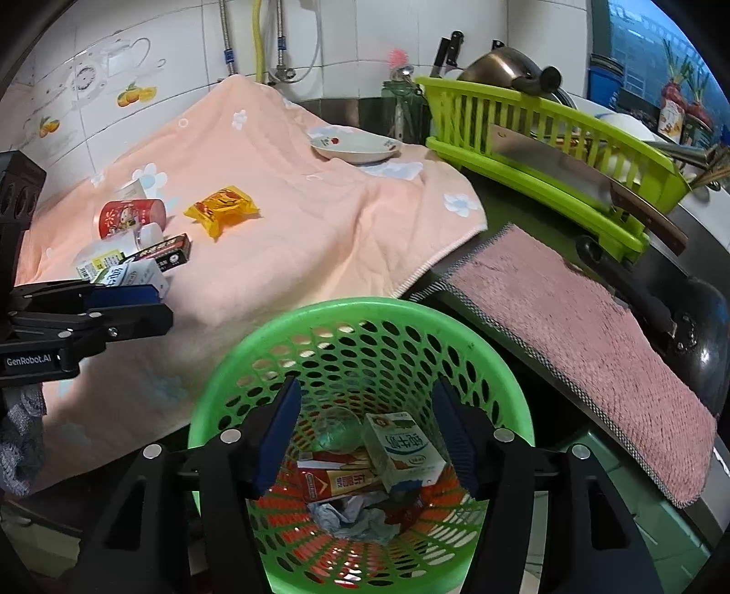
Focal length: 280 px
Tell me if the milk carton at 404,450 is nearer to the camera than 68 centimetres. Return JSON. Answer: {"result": true}
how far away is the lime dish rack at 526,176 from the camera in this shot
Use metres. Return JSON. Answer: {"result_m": 0.308}
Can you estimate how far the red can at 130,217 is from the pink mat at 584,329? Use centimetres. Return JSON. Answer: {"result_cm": 56.9}
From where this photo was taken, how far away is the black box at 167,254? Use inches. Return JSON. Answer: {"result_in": 10.3}
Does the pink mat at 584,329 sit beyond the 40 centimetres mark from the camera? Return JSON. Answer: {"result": false}
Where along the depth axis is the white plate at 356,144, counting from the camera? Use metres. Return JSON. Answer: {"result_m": 0.540}
